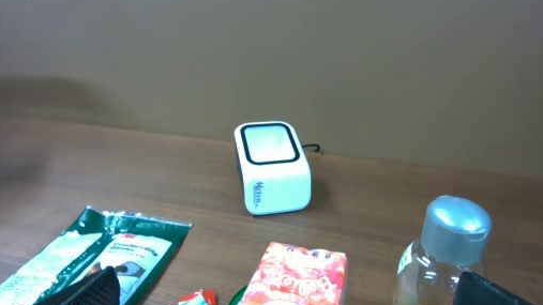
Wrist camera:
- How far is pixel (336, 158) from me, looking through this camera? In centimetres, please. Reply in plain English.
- Approximately 61.5 centimeters.
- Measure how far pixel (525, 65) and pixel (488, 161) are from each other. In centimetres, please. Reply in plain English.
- Around 15.8 centimeters, point to point.
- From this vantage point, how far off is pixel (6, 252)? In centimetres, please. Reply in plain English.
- Depth: 38.9 centimeters.
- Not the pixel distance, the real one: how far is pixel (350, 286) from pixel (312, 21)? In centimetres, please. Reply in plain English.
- Around 40.6 centimeters, point to point.
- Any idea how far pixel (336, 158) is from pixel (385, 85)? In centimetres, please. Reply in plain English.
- I get 15.0 centimeters.
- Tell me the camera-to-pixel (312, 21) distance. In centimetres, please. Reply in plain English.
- That's 55.7 centimeters.
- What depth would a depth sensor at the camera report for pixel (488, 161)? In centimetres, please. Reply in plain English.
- I'd estimate 56.2 centimeters.
